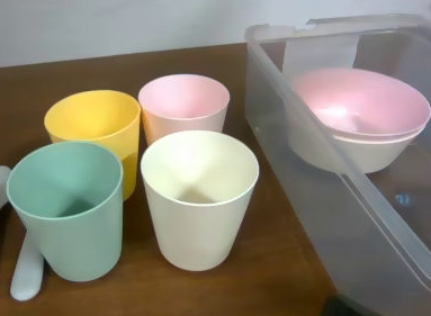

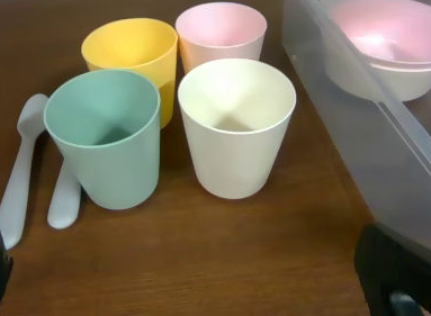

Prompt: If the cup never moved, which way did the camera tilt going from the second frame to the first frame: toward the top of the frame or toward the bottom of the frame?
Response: Toward the top of the frame

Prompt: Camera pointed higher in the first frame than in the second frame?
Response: Yes

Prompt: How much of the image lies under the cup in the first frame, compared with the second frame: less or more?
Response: Less

